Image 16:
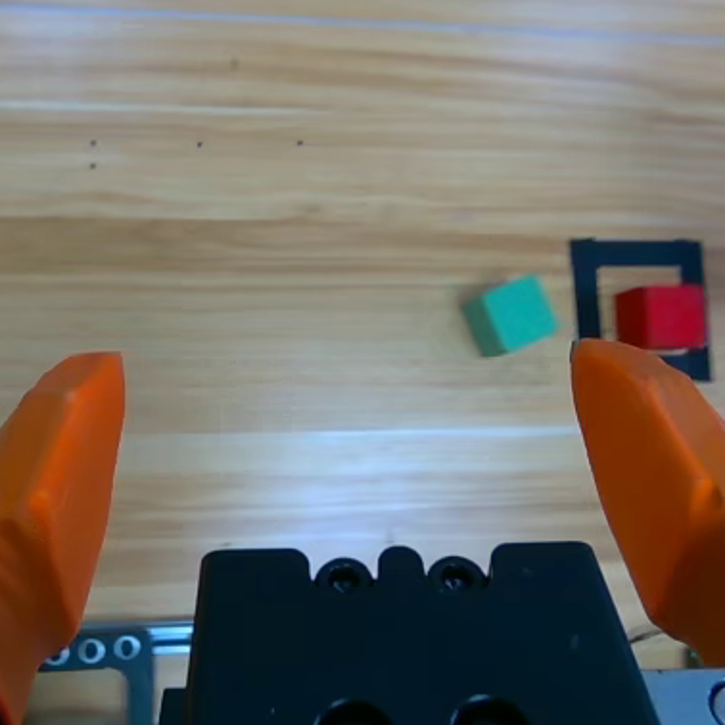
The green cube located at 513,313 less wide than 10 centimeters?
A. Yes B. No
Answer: A
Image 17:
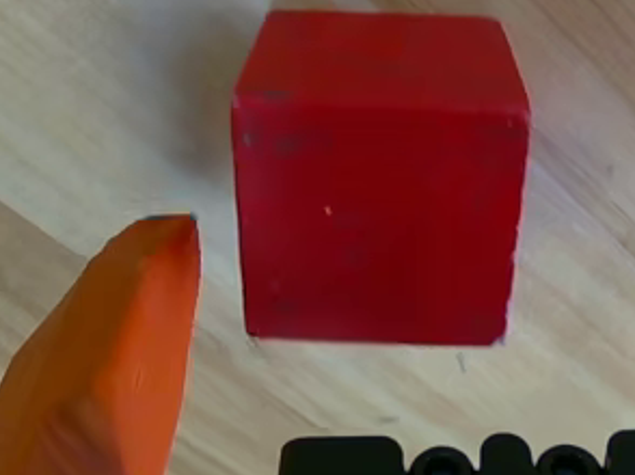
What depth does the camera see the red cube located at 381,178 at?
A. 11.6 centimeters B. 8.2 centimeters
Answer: A
